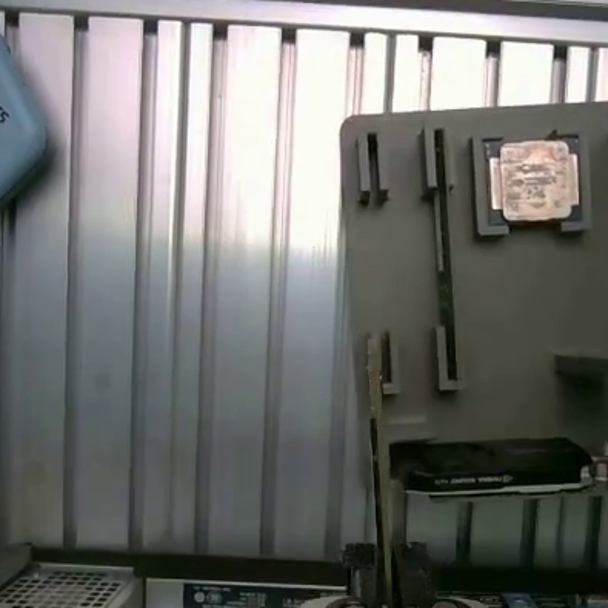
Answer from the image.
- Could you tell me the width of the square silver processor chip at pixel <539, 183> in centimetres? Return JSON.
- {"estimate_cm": 4.3}
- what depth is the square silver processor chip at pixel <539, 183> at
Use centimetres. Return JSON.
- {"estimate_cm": 33.6}
